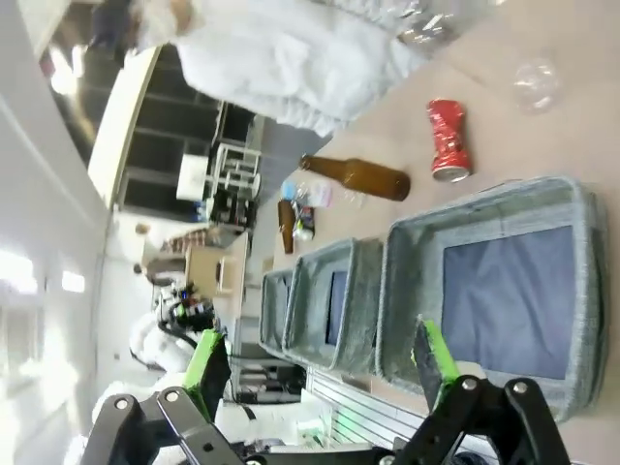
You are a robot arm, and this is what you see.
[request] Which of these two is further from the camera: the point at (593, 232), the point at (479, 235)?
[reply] point at (479, 235)
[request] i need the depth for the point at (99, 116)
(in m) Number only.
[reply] 4.12
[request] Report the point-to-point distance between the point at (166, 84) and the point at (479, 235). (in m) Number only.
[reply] 5.70
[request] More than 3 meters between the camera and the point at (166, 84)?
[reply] Yes.
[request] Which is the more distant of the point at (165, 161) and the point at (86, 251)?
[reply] point at (165, 161)
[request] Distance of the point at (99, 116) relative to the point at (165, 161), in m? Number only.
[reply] 1.25
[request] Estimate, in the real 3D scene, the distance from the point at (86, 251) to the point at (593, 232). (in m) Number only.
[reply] 4.94
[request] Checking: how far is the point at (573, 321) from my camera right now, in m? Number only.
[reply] 0.28
